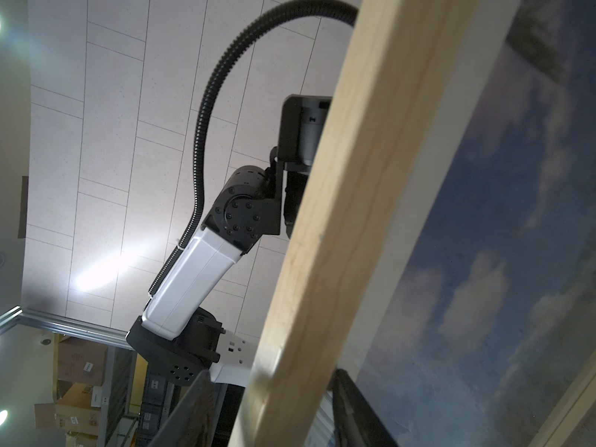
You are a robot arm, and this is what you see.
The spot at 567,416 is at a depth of 25.3 cm.
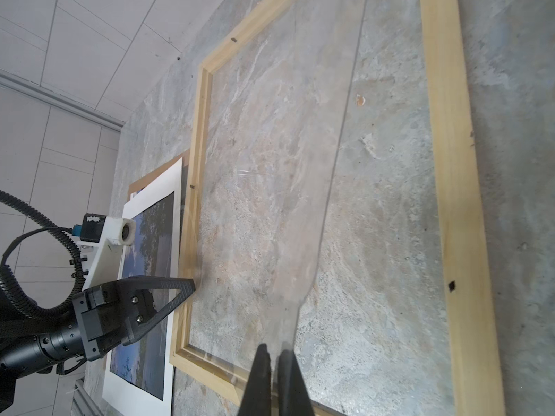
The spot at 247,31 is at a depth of 34.8 cm.
